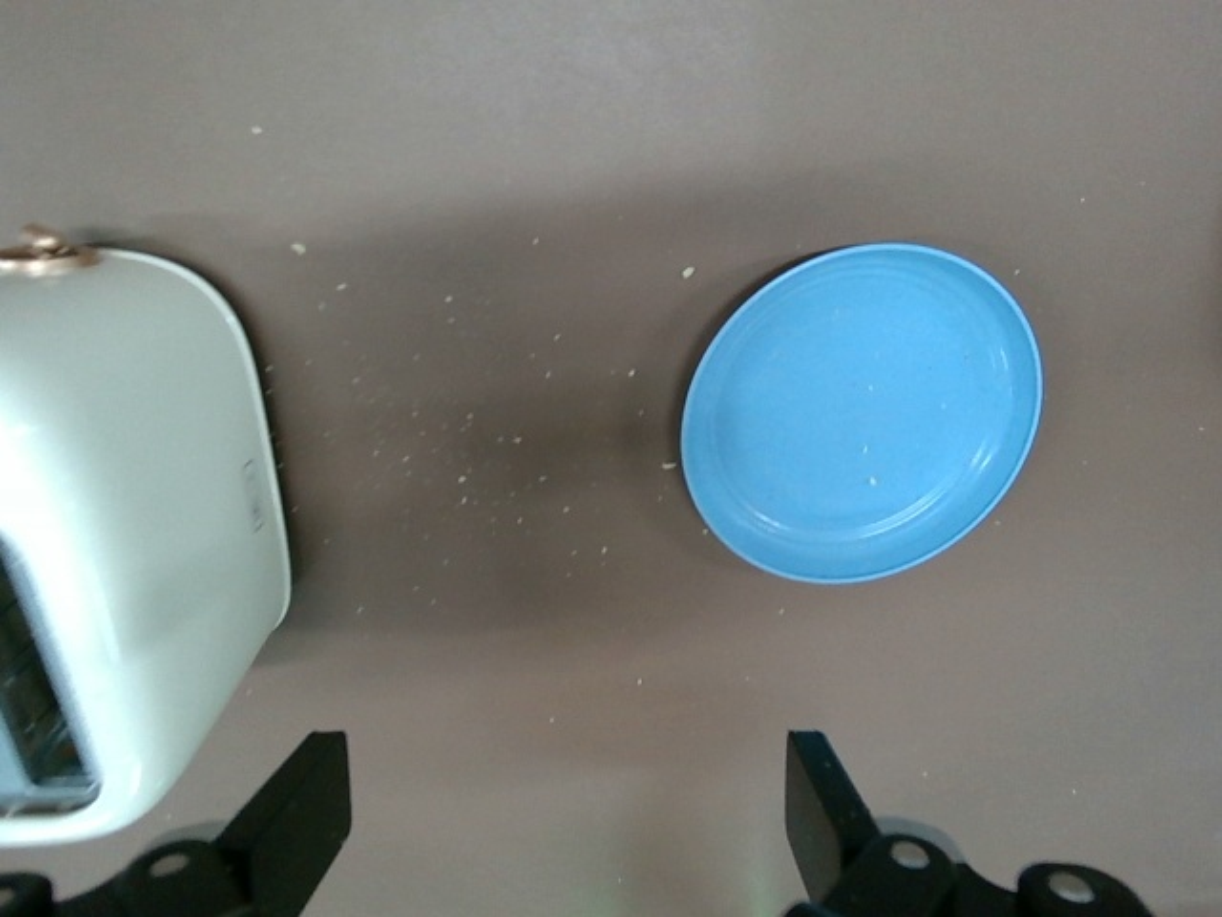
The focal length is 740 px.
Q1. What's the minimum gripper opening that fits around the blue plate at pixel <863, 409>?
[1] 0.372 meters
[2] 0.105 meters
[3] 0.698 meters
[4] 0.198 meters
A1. [4]

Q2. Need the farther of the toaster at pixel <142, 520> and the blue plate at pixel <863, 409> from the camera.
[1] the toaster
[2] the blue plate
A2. [2]

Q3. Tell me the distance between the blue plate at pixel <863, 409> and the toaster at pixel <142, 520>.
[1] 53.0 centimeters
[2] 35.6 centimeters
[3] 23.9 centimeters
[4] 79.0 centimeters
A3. [2]

